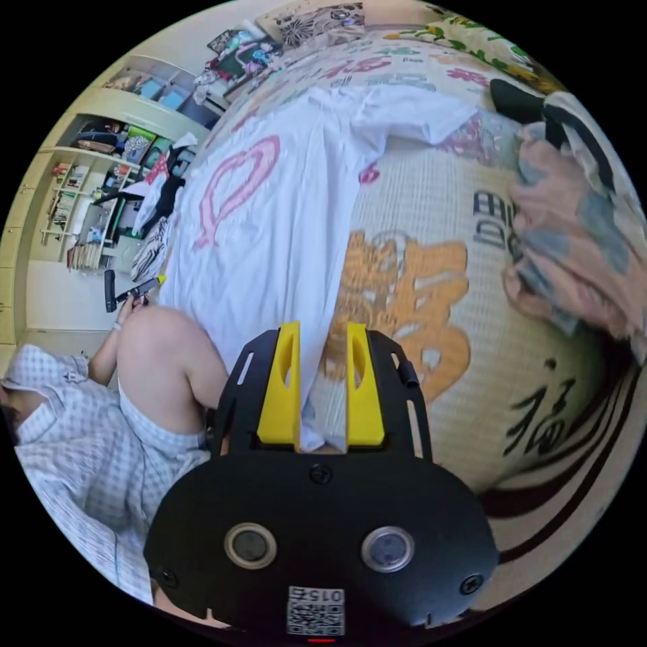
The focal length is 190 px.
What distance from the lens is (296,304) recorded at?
205mm

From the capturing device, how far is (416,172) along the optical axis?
0.14 m

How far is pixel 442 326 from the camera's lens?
0.454 ft

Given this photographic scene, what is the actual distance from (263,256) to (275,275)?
37mm

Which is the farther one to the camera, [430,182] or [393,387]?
[430,182]

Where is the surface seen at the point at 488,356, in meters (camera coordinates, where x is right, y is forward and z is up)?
(0.137, 0.120, -0.024)

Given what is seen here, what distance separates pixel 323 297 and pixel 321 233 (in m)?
0.07

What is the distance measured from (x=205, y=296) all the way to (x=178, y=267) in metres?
0.22

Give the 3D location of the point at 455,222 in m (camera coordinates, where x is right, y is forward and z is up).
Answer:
(0.120, 0.130, 0.094)

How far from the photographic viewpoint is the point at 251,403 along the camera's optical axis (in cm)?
6.9

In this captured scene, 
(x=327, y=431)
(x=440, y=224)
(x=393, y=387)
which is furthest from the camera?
(x=327, y=431)

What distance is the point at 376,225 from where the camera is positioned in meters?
0.16

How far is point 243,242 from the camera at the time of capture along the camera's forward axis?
0.811ft

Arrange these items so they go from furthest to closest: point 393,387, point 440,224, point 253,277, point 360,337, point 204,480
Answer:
1. point 253,277
2. point 440,224
3. point 360,337
4. point 393,387
5. point 204,480

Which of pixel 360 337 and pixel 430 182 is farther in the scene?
pixel 430 182

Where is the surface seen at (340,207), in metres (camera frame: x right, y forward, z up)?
(0.019, 0.182, 0.129)

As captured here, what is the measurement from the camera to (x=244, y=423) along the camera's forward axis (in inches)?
2.43

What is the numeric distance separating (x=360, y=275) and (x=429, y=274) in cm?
6.2

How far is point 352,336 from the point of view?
0.10m

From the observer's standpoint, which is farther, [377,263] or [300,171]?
[300,171]

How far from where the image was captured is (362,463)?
4.6cm

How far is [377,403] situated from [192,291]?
40.4cm

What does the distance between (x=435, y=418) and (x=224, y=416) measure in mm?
162
